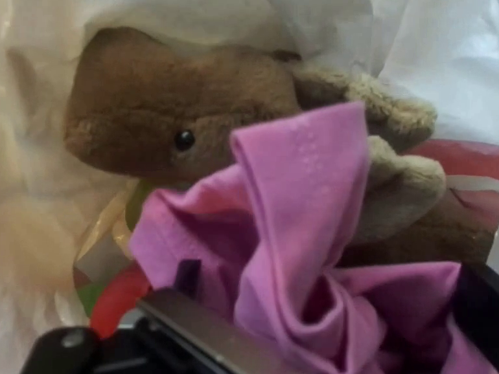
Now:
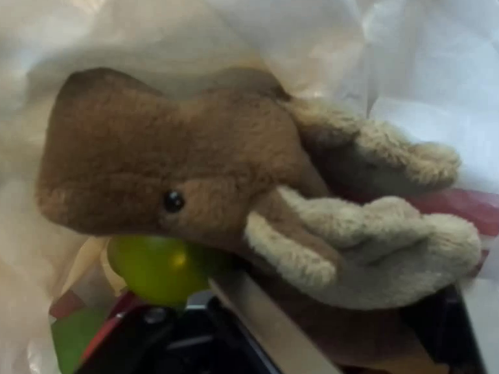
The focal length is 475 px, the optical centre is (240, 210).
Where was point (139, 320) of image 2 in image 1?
on the gripper
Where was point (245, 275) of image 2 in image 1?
moved
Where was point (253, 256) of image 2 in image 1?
moved
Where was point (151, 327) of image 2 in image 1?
on the gripper
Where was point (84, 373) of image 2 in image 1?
on the gripper
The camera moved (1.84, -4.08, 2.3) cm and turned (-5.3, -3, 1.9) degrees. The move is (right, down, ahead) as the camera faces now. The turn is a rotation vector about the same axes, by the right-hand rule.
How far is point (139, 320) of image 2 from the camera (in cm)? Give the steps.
Match in image 1: it moves with the camera, so can't triangulate
Depth by eye ≈ 11.0 cm
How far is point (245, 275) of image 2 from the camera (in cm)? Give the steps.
Match in image 1: it moved, so can't triangulate
Depth by eye ≈ 13.1 cm
